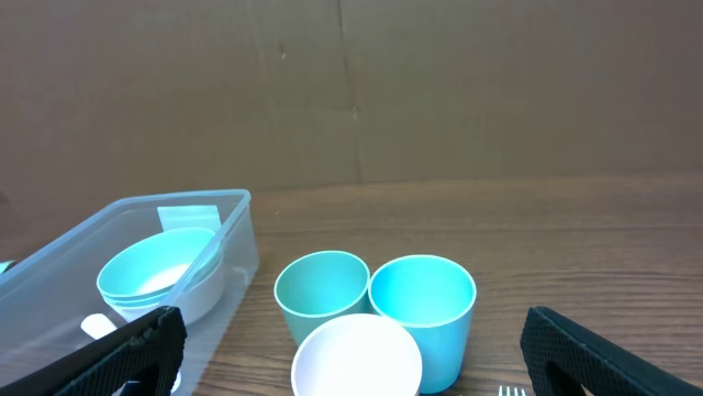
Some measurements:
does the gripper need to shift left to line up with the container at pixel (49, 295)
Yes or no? Yes.
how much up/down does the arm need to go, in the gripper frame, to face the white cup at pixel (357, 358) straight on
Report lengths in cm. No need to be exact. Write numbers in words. Down eleven centimetres.
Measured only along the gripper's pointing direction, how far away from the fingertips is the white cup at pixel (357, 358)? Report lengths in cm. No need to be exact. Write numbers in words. Nine centimetres.
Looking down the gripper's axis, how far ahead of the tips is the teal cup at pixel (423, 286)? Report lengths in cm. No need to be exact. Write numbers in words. Seventeen centimetres.
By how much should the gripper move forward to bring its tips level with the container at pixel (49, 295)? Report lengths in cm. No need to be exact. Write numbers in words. Twenty centimetres.
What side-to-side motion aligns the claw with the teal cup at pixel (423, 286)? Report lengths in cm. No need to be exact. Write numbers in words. Right six centimetres.
